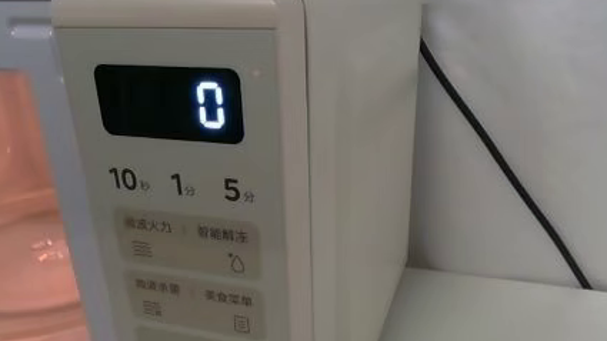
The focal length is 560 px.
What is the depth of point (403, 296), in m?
0.48
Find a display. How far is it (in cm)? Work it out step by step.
Pixel: (173, 103)
Edges: (167, 138), (171, 67)
Span in pixels = sqrt((171 - 167)**2 + (138 - 67)**2) = 71 px
Physical span ~ 2.3 cm
Depth = focal length * physical span / span in pixels = 560 * 2.3 / 71 = 18.1 cm
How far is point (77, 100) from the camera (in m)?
0.19
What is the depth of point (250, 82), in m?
0.17
